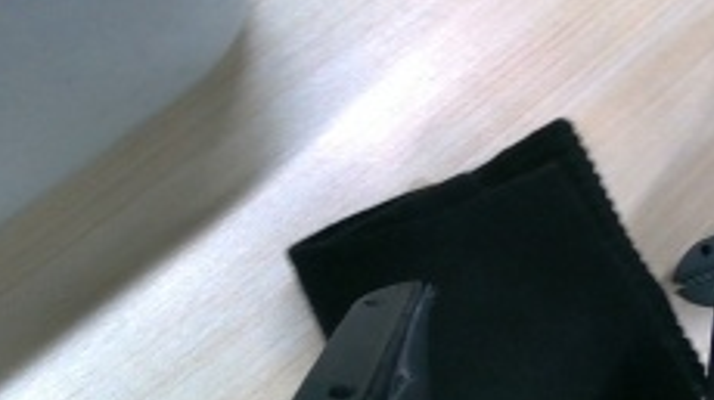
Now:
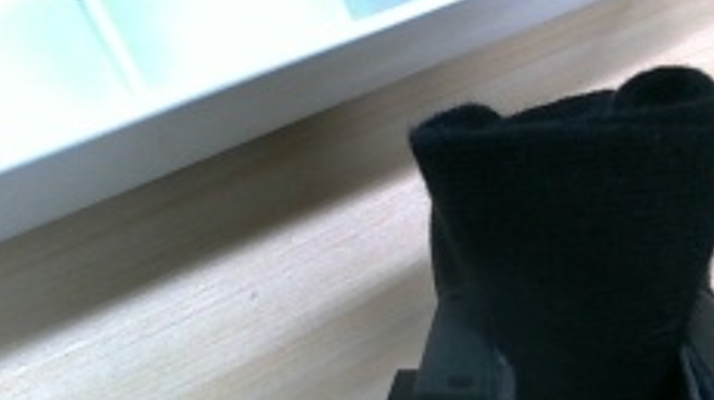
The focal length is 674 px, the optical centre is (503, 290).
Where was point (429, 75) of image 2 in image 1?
out of view
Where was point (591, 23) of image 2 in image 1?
[170, 151]
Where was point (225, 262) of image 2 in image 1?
out of view
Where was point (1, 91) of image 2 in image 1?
out of view
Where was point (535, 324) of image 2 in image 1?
moved
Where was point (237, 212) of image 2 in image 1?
out of view
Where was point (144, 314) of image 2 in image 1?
out of view
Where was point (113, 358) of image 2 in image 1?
out of view
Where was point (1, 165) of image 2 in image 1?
out of view
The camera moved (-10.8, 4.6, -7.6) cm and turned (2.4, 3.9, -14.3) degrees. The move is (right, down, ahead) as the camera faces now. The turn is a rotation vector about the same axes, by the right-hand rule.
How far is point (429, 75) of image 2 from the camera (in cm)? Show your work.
Same point in image 1: out of view, so can't triangulate
Estimated depth ≈ 20.3 cm
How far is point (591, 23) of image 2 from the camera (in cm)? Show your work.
Same point in image 1: (170, 151)
Lens distortion: small
Corrected for the turn = (170, 151) rotated by (-2.4, -3.9, 14.3) degrees = (158, 90)
Parallax in x = 158 − 591 = -433 px
Pixels from centre = 158 − 503 = -345 px
Depth = (focal length × move right − pixels from centre × move ahead) / parallax = (674 × (-10.8) − (-345) × (-7.6)) / (-433) = (-7279.2 − 2622) / (-433) = -9901.2 / (-433) = 22.9 cm
